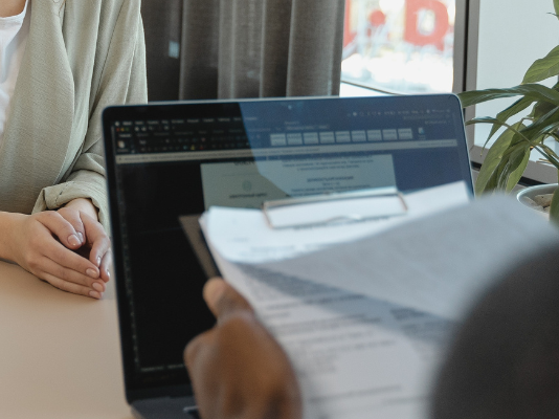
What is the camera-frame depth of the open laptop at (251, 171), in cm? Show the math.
Opposite edges: (106, 180), (470, 180)
Real span across the view ≈ 30.3 cm
Apparent span = 470 - 106 = 364 px
Focal length ≈ 910 px
Depth = focal length × real span / apparent span = 910 × 30.3 / 364 = 75.8 cm
